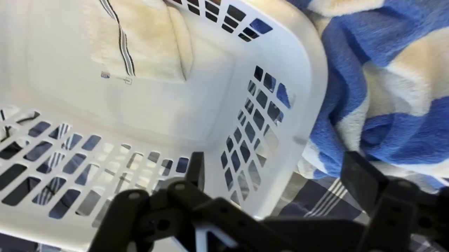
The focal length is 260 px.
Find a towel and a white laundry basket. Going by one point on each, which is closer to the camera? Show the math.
Towel: at (131, 29), depth ≈ 45.0 cm
White laundry basket: at (220, 116), depth ≈ 56.1 cm
Comparison: 45.0 < 56.1
Answer: towel
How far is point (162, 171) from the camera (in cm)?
55.1
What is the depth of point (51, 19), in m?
0.484
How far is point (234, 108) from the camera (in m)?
0.543
